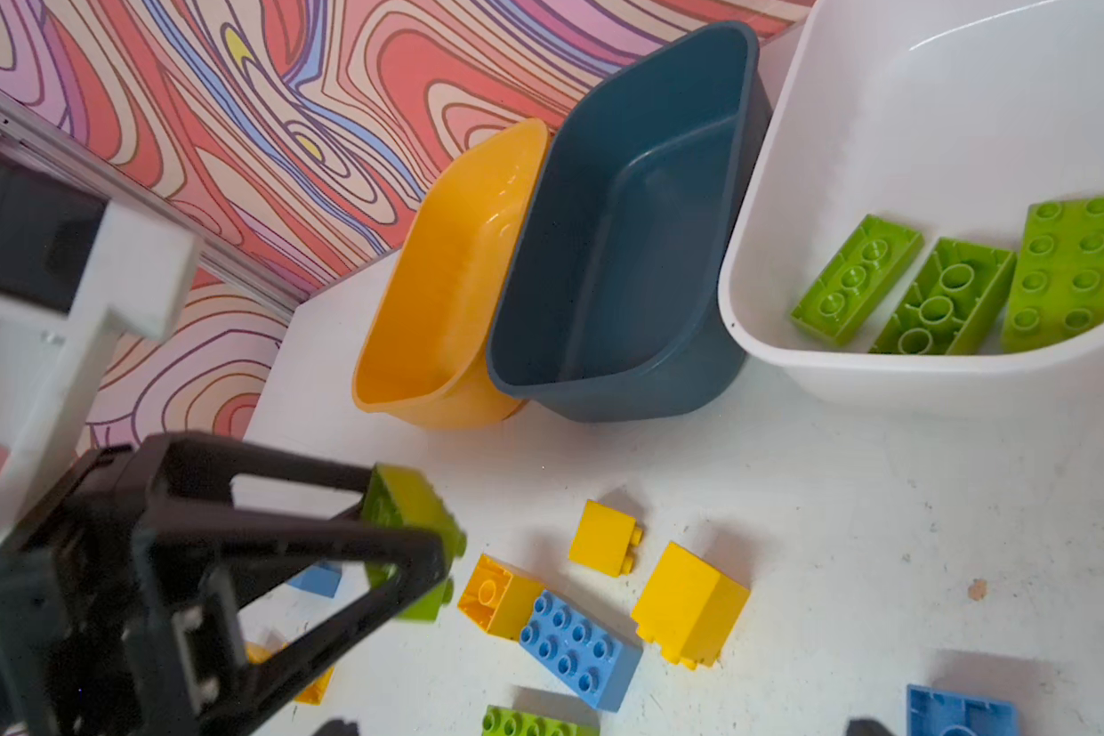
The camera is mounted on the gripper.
Prompt: Report the longest visible dimension of the blue brick located at [587, 656]. No need to be exact. Reply in plain English.
Response: My estimate is 0.06 m.

Prompt: Can you measure the yellow tub located at [439, 397] to the blue brick located at [587, 656]? No need to be exact. Reply in plain English.
Response: About 0.19 m, straight-line.

Prompt: which of the yellow tub located at [439, 397] and the green brick located at [1074, 233] does the camera see from farther away
Reply in plain English.
Response: I think the yellow tub.

Prompt: How far from the camera would you say the white tub located at [1009, 63] is? No need to be exact. Reply in plain English.
Response: 0.31 m or so.

